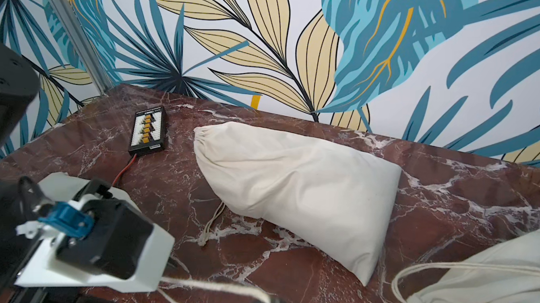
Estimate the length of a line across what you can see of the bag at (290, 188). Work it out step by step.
Physical span ≈ 25.8 cm
Opposite edges: (194, 150), (387, 227)
Apparent span = √((387 - 194)² + (227 - 150)²) = 208 px
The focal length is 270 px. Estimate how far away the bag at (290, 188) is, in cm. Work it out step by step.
Depth = focal length · physical span / apparent span = 270 · 25.8 / 208 = 33.5 cm
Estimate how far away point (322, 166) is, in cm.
33.8
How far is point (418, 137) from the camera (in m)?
0.512
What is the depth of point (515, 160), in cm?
45.9
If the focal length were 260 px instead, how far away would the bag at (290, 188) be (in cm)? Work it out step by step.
Depth = focal length · physical span / apparent span = 260 · 25.8 / 208 = 32.2 cm
